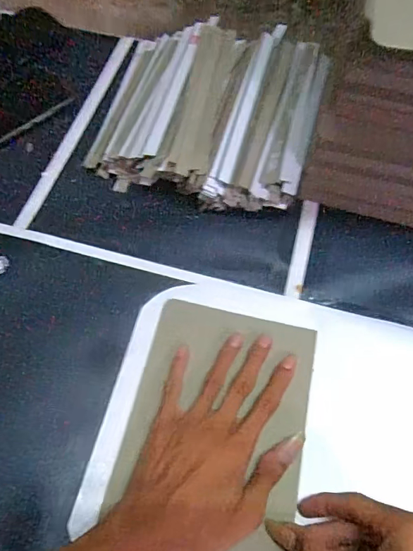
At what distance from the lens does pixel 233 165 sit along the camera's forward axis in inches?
16.48

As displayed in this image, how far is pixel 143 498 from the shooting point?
302mm

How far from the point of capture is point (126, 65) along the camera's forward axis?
1.790 ft

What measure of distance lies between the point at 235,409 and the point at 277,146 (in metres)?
0.259

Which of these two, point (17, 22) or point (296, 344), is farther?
point (17, 22)

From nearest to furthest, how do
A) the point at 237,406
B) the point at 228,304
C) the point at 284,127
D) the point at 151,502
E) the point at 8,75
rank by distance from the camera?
the point at 151,502 < the point at 237,406 < the point at 228,304 < the point at 284,127 < the point at 8,75

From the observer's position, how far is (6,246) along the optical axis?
1.381ft

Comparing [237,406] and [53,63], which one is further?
[53,63]

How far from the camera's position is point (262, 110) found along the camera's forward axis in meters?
0.448

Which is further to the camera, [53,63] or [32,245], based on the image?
[53,63]

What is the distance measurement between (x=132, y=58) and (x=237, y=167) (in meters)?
0.251

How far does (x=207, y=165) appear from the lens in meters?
0.419

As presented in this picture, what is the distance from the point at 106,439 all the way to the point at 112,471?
0.025 metres

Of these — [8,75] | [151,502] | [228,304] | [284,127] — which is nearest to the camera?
[151,502]

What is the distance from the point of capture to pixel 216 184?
41.6cm

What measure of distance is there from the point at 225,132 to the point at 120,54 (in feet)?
0.767

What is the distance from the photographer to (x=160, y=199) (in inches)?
17.98

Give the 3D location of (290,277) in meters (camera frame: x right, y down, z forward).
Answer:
(0.083, 0.002, 0.415)

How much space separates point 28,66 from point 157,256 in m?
0.363

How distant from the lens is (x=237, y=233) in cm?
45.2

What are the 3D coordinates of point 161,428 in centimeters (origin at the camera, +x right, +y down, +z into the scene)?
(-3.6, 12.2, 33.7)

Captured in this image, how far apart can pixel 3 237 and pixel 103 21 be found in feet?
1.277

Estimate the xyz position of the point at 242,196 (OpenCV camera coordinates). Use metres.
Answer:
(0.035, -0.078, 0.416)
